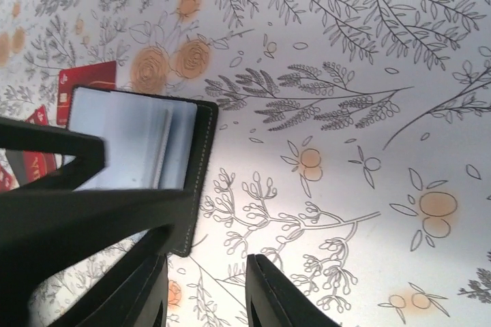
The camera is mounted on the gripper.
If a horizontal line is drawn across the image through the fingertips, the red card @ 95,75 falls above it.
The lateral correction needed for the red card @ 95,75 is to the left.
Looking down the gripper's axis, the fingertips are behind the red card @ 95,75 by 19.0 cm.
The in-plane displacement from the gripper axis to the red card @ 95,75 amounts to 10.2 cm left and 3.4 cm up.
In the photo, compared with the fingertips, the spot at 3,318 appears lower.
